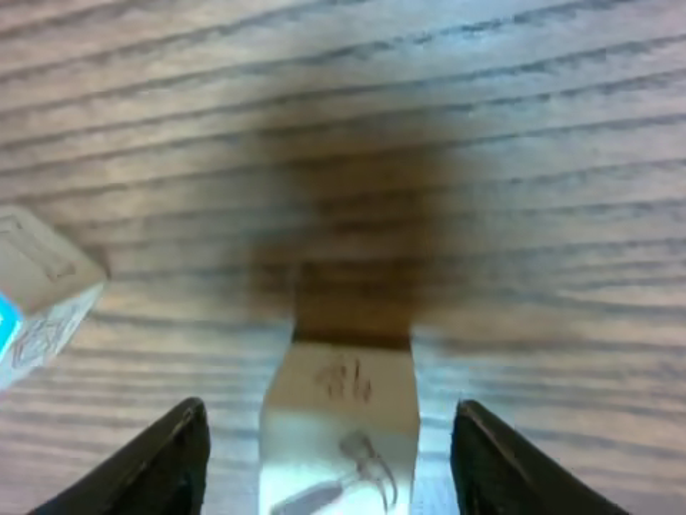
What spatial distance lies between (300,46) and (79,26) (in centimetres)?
5.1

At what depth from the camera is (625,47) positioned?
9.3cm

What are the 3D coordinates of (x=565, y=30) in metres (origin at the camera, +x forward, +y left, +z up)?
(0.094, -0.044, 0.045)

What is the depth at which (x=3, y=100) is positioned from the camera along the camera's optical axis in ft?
0.351

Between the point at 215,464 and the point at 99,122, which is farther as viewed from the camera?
the point at 215,464

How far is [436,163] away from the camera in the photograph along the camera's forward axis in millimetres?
102

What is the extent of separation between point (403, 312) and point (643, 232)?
0.180 ft

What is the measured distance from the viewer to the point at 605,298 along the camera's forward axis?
0.348ft

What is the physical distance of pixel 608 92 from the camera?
0.096m

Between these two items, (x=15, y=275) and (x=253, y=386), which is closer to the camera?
(x=15, y=275)

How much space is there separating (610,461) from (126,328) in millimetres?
127

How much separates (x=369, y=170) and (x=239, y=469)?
0.289 ft

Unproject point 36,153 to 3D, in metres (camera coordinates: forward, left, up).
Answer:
(0.110, 0.075, 0.025)

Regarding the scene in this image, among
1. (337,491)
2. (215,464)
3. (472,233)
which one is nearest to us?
(337,491)

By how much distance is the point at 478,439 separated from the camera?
80 mm

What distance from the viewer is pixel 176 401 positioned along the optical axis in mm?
123

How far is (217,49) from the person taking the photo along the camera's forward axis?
3.94 inches

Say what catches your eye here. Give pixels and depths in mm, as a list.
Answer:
- cream block [342,428]: 85 mm
